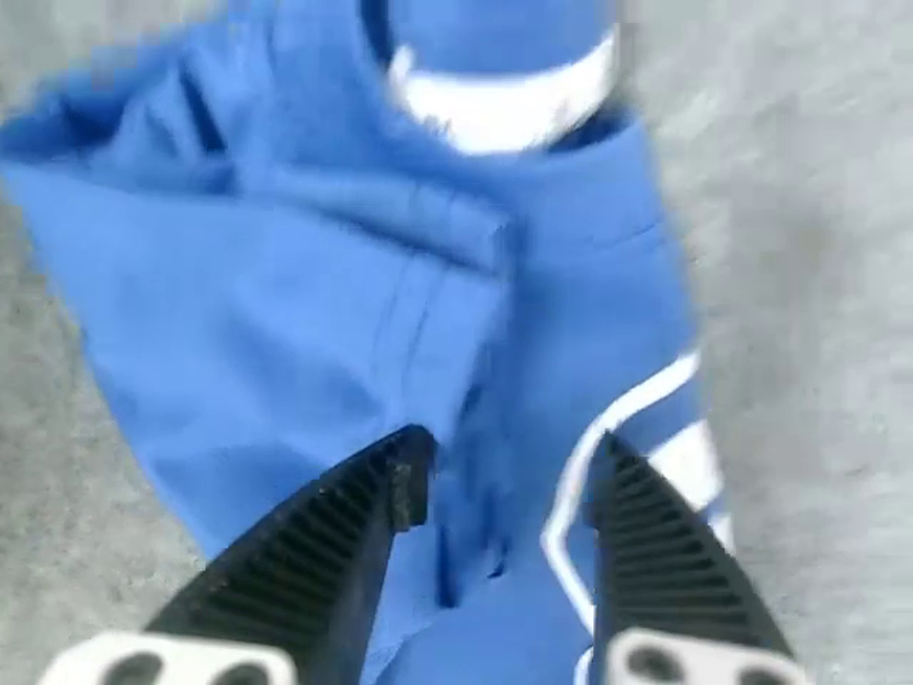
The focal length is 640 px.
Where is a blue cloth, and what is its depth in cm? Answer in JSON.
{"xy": [287, 316], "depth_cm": 13.0}
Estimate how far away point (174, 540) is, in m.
0.16
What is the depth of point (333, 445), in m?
0.14
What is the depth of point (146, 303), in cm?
13.0
